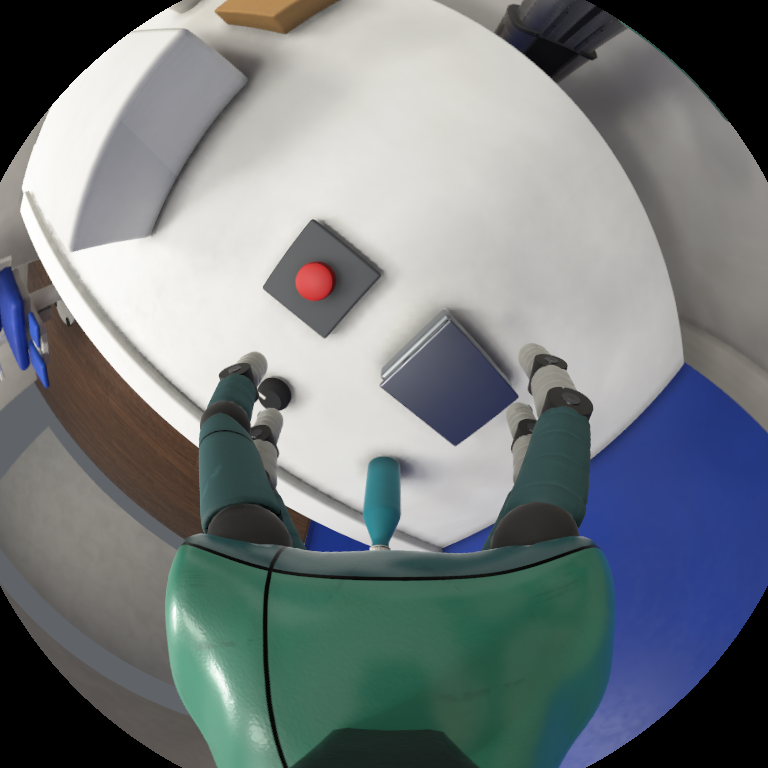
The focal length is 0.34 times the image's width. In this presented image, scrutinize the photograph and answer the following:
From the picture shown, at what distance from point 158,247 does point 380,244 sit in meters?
0.394

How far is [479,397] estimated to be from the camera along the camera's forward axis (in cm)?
34.3

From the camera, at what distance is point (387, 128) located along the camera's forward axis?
0.223m

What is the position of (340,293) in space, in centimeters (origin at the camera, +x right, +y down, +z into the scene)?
(-5.7, -11.8, 32.4)

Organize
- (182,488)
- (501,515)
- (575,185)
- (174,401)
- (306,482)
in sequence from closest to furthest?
(501,515) < (575,185) < (174,401) < (306,482) < (182,488)

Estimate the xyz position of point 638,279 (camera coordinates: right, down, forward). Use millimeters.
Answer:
(462, -190, 285)

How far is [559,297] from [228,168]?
21.12 inches

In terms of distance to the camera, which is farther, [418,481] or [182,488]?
[182,488]

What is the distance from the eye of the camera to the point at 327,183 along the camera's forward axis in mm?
265

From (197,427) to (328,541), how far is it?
1.064 metres

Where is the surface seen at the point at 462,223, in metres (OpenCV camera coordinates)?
(0.103, -0.210, 0.287)

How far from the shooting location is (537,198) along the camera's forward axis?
0.256 metres

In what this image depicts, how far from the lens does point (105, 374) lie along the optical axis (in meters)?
1.408

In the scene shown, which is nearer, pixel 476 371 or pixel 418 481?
pixel 476 371

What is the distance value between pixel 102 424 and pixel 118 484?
170.3 cm

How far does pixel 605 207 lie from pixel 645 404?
0.476 m

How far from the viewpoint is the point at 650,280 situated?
280 mm

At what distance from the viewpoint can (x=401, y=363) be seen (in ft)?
1.076

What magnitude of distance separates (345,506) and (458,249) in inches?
22.64

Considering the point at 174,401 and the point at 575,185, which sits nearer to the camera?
the point at 575,185

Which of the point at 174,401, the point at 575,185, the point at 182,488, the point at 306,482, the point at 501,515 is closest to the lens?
the point at 501,515

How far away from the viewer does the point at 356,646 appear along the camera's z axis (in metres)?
0.018

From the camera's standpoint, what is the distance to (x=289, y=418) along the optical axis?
1.479 feet
